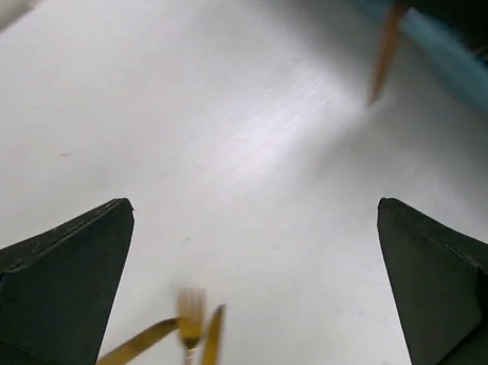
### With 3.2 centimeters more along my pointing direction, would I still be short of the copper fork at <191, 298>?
Yes

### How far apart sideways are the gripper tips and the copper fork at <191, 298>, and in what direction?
2.5 inches to the left

